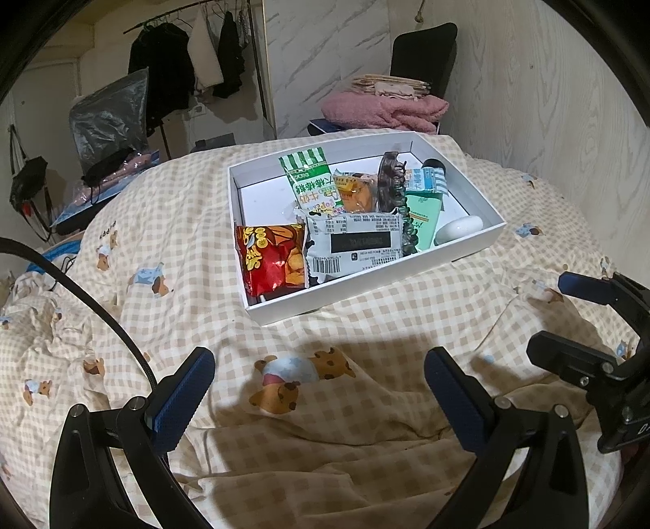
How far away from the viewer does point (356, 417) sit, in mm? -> It's about 142 mm away.
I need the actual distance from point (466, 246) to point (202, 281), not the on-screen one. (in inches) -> It's about 10.1 in.
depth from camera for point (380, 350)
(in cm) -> 18.8 cm from the camera.
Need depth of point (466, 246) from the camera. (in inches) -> Depth: 8.3 in.
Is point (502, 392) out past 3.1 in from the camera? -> yep
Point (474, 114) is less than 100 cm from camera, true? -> yep
